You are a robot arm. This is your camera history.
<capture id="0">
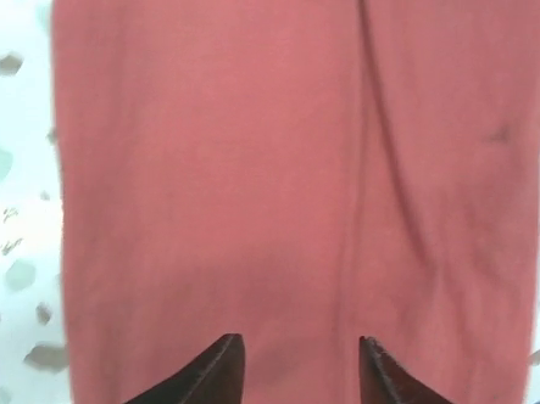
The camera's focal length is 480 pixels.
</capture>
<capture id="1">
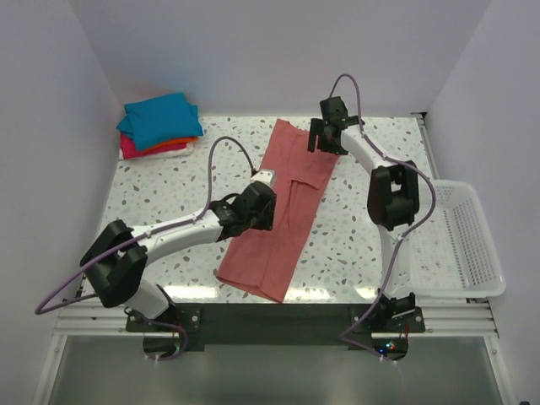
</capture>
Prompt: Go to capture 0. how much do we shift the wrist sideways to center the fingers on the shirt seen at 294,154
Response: left: 0.6 cm

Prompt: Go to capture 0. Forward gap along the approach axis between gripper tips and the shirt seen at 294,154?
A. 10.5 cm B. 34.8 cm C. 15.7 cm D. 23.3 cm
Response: A

